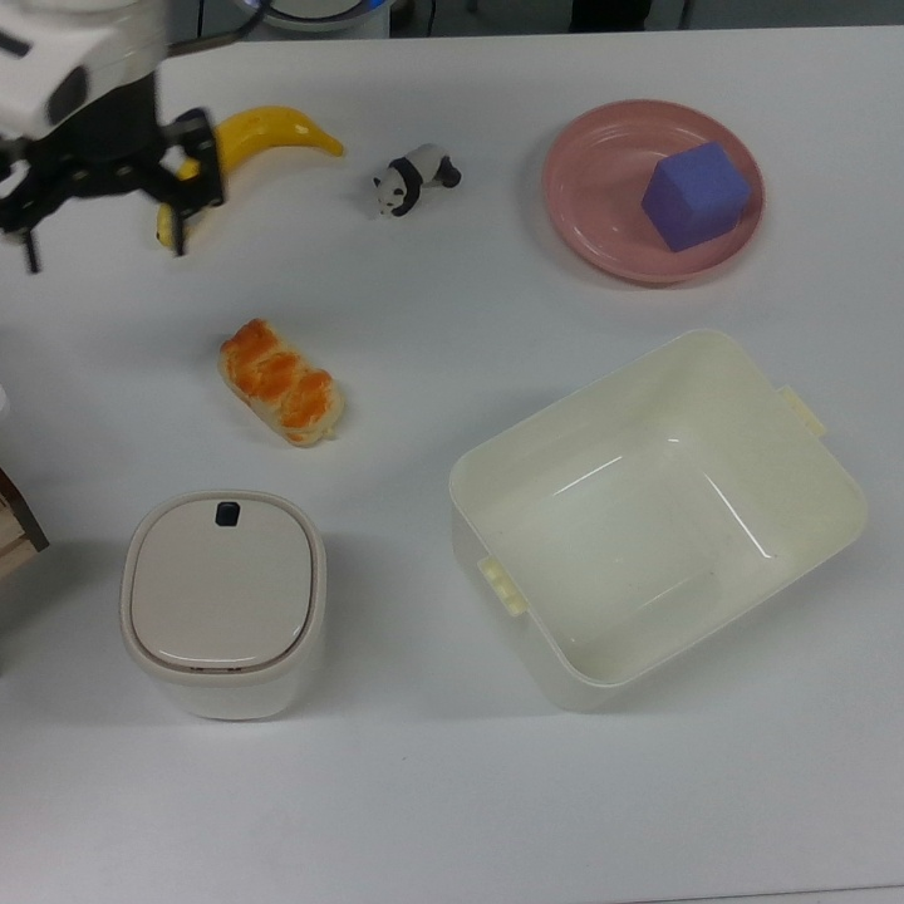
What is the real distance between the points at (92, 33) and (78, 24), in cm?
0.7
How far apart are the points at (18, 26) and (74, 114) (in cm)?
5.5
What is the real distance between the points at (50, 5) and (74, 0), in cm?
1.3
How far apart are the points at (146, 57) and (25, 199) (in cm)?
15.5
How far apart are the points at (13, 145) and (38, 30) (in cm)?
11.6
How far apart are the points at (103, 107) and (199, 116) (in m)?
0.090
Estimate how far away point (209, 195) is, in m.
0.701
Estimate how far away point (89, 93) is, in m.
0.556
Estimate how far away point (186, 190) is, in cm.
70.5
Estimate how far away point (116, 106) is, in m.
0.591
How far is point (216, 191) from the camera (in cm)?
70.0
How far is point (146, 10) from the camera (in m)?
0.549
